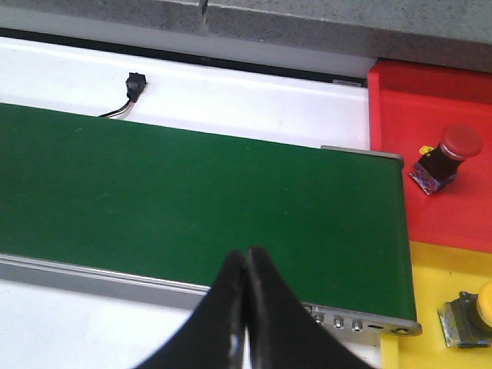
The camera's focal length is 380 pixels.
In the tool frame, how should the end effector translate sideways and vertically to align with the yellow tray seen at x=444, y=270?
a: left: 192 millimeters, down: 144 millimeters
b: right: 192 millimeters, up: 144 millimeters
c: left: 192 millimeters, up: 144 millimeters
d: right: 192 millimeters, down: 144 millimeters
d
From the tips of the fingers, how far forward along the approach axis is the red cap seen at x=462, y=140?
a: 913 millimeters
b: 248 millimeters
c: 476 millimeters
b
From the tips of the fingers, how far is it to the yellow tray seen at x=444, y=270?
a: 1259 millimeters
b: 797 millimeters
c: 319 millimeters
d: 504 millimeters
c
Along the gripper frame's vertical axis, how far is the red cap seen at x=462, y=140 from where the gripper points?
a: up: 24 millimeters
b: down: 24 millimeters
b
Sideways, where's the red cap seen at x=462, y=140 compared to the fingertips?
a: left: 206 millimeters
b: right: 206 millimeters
b
